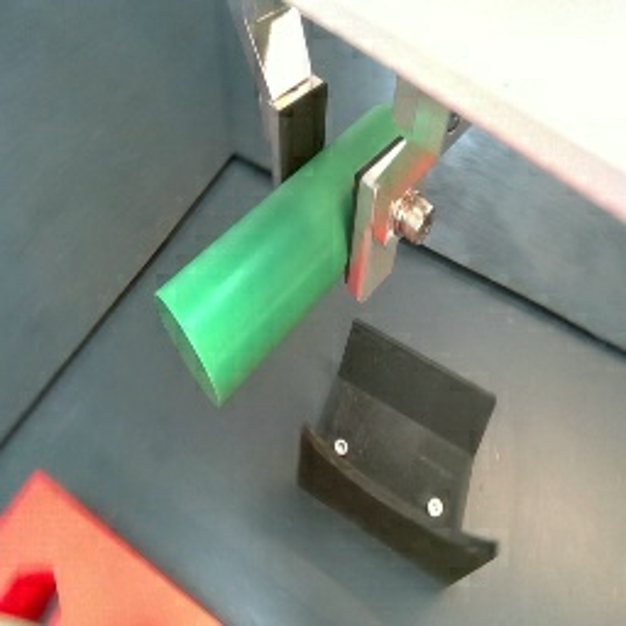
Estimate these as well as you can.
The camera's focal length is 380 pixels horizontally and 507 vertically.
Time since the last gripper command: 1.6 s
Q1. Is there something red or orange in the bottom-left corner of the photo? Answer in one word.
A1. Yes

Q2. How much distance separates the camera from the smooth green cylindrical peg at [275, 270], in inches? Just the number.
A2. 4.9

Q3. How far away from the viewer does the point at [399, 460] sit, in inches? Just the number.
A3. 11.8

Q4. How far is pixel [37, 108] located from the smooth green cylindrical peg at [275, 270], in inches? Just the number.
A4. 12.2

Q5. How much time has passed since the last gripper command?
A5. 1.6 s have passed since the last gripper command.

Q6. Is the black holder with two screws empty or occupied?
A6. It is empty

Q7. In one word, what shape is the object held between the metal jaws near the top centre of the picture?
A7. Cylinder

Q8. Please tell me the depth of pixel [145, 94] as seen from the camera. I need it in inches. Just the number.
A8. 15.0

